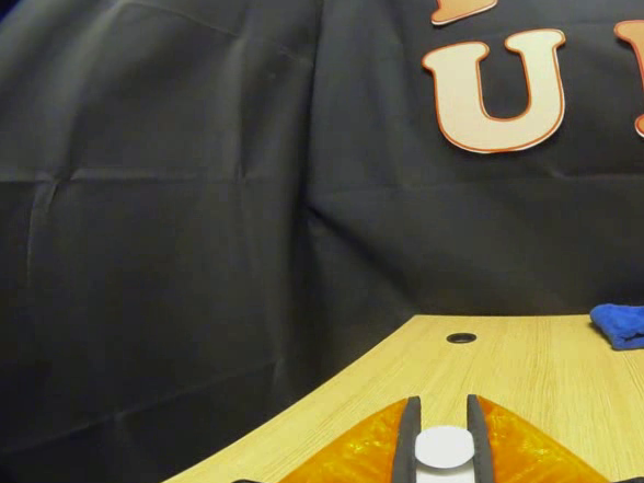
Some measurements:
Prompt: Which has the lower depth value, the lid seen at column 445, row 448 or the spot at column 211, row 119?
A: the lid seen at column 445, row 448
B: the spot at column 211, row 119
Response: A

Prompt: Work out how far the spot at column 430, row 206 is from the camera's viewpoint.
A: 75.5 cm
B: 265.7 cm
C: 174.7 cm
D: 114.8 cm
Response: A

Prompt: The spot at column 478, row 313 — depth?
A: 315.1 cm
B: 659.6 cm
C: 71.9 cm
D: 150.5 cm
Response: C

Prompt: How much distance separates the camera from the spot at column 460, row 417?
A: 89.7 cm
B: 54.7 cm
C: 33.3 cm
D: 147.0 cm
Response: C

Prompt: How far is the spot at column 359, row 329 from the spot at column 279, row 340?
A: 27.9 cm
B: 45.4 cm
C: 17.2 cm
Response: A

